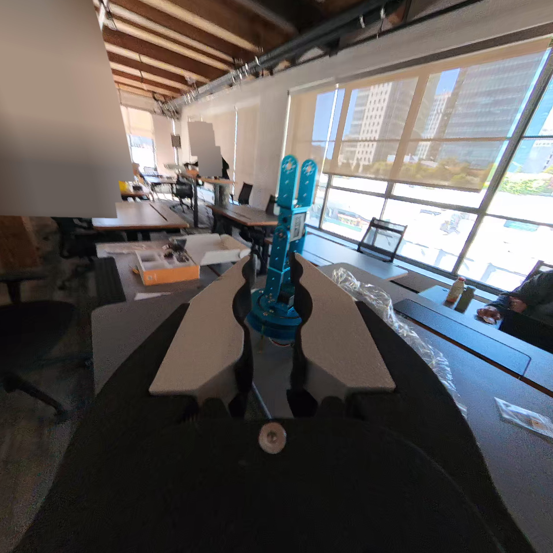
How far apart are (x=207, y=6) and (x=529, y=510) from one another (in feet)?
16.787

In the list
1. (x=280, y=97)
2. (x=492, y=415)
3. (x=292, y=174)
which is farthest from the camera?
(x=280, y=97)

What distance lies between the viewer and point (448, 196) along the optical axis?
3035 mm

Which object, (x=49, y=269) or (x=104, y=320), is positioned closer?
(x=104, y=320)

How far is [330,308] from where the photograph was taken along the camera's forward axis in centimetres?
9.1

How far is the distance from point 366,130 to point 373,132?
0.508 feet

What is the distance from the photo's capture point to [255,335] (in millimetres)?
423

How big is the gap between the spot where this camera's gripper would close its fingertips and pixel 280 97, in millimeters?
5774

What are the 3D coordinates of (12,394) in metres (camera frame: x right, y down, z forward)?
(-1.488, 0.663, 1.308)

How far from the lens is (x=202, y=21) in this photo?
10.802 feet

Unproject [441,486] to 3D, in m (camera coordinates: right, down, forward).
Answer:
(0.031, 0.039, 0.043)

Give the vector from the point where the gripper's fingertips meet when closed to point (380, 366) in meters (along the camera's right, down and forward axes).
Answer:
(0.033, 0.040, -0.084)

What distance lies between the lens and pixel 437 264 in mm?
3271

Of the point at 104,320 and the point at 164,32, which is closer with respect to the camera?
the point at 104,320

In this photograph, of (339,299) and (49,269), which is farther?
(49,269)

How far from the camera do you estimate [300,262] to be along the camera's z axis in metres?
0.122

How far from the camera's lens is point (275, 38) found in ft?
12.628

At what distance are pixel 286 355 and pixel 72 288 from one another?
2848 mm

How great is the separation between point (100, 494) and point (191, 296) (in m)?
0.497

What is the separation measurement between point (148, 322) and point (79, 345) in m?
1.805

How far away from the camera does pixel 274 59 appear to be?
3.708m

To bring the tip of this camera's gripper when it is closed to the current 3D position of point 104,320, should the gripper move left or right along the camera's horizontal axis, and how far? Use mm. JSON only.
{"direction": "left", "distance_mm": 302}

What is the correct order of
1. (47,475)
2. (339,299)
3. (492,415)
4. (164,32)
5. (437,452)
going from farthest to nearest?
1. (164,32)
2. (47,475)
3. (492,415)
4. (339,299)
5. (437,452)

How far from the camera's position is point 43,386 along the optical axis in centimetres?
137.4

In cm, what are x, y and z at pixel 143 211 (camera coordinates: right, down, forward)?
(-147.5, -72.2, 256.9)

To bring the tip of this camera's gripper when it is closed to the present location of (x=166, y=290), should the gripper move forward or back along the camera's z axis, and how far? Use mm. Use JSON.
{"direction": "forward", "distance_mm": 1049}

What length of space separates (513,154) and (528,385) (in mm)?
3357
